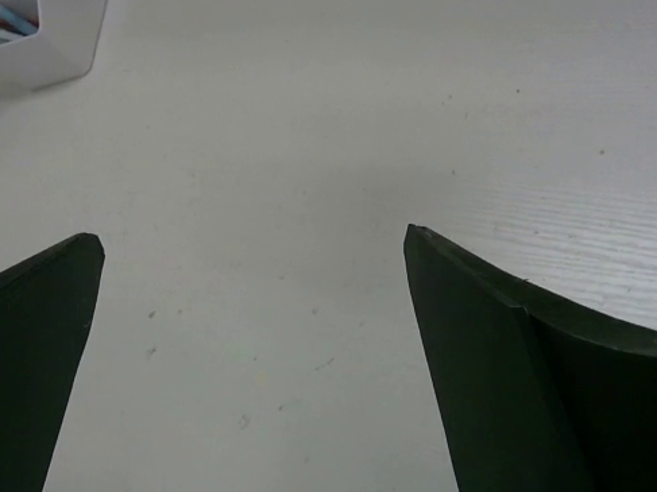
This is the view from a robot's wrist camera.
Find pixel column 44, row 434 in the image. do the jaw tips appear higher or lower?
higher
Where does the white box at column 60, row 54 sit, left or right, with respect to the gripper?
left
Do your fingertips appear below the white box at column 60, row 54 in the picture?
yes
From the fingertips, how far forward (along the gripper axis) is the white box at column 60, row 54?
about 34.4 centimetres
